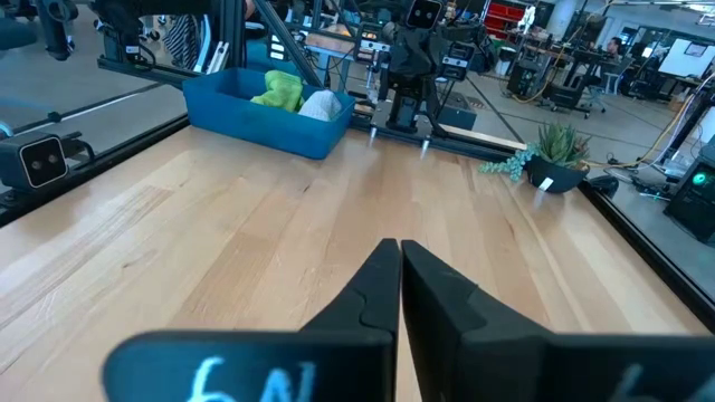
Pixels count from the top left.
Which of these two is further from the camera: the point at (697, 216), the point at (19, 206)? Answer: The point at (697, 216)
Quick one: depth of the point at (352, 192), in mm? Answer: 507 mm
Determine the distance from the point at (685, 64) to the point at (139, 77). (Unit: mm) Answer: 4457 mm
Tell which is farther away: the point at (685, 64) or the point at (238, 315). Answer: The point at (685, 64)
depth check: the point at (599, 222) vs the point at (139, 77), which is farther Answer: The point at (139, 77)
